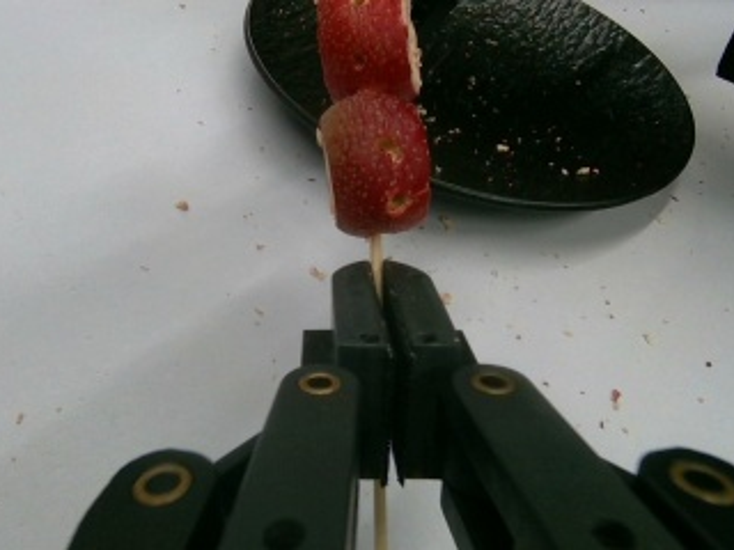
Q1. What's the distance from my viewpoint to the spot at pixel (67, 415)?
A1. 121 mm

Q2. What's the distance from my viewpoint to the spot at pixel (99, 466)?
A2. 116 mm

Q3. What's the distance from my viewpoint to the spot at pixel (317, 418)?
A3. 64 mm

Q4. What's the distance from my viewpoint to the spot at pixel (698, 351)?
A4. 181 mm

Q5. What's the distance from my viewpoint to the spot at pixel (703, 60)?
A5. 334 mm

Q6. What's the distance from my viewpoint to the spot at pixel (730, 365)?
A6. 181 mm

